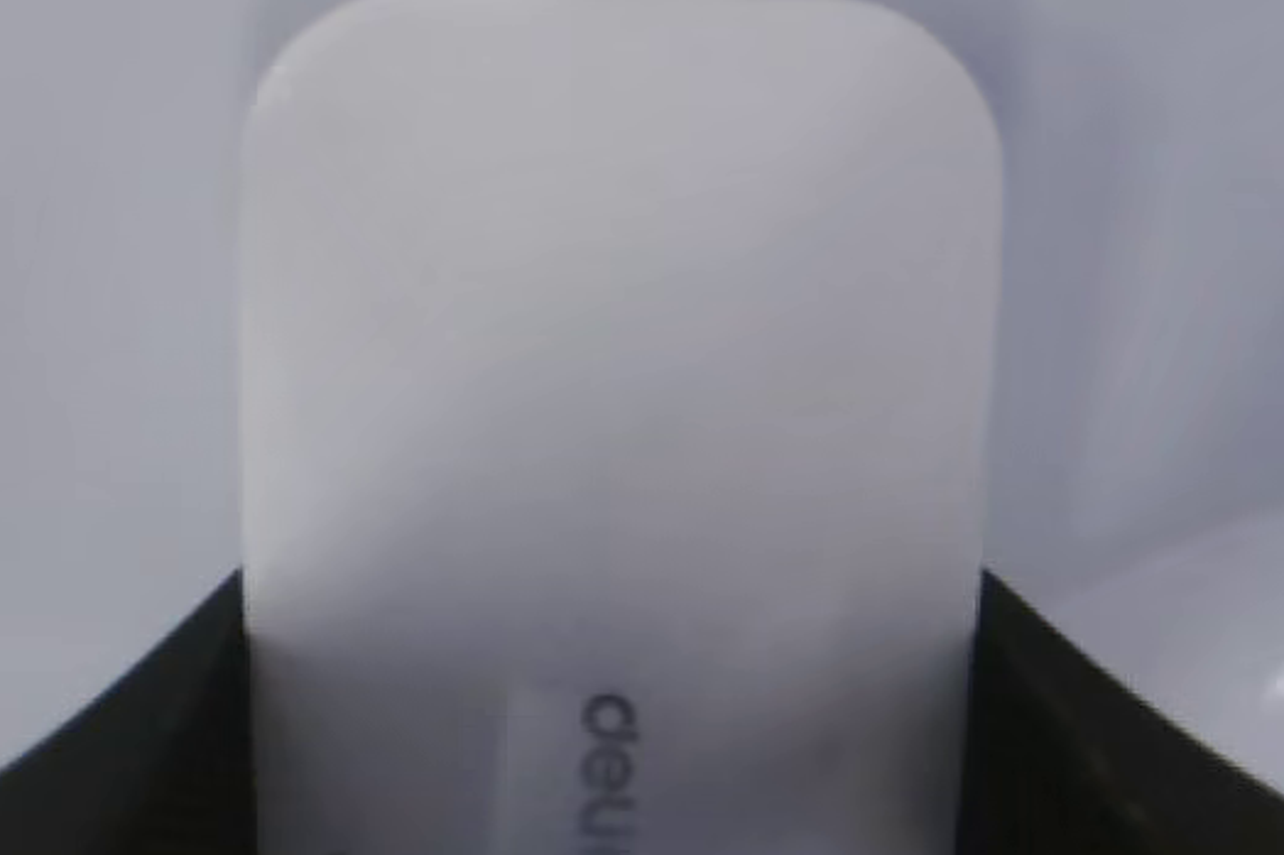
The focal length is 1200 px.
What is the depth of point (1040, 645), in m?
0.096
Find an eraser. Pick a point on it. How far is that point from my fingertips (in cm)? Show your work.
Where the fingertips would meet: at (604, 626), depth ≈ 12.1 cm
Eraser: at (613, 319), depth ≈ 10.2 cm
Forward = object depth - fingertip depth = 10.2 - 12.1 = -1.9 cm
Right of the fingertips ≈ 0.1 cm
Down from the fingertips ≈ -3.0 cm
Straight-line distance = √(forward² + right² + down²) = √((-1.9)² + 0.1² + (-3.0)²) = 3.6 cm
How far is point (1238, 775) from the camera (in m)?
0.080
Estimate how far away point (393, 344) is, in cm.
10.2
